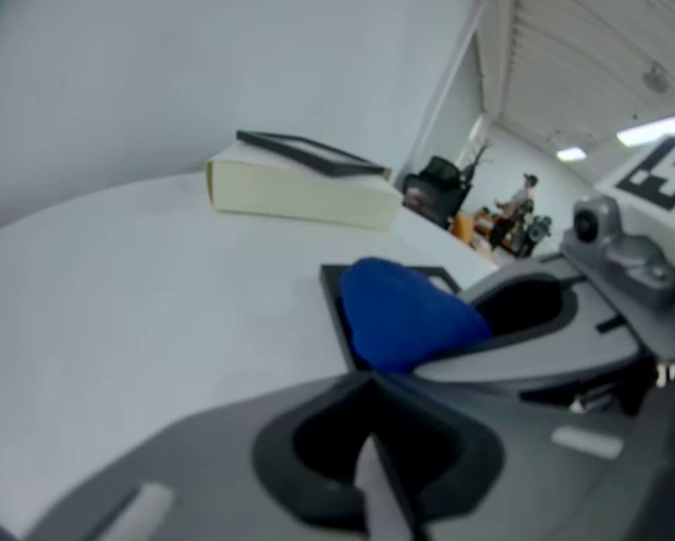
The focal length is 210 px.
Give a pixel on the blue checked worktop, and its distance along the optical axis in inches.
The camera can't see the blue checked worktop from here.
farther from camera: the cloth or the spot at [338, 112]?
the spot at [338, 112]
